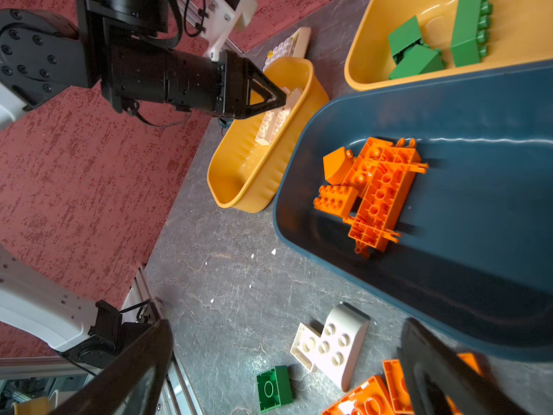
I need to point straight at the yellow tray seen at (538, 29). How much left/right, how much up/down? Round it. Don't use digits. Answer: twenty-two centimetres to the right; twelve centimetres up
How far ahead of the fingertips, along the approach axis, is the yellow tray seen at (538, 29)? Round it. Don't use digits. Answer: eighteen centimetres
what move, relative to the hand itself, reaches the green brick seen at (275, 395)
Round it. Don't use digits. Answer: one centimetre to the left; nineteen centimetres down; seven centimetres forward
